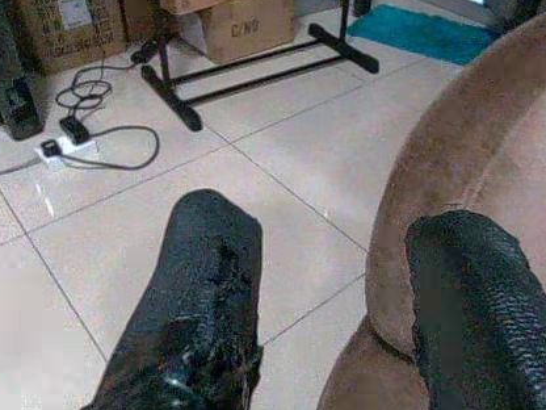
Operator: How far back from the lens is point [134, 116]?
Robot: 5.0 ft.
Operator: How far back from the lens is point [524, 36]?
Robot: 1.6 ft.
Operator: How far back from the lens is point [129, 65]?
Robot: 5.6 ft.
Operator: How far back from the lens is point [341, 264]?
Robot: 3.7 ft.
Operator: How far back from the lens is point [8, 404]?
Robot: 3.0 ft.
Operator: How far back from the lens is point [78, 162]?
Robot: 4.5 ft.
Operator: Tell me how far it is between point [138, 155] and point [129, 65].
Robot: 1.6 ft.
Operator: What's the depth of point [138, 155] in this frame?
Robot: 4.5 ft.
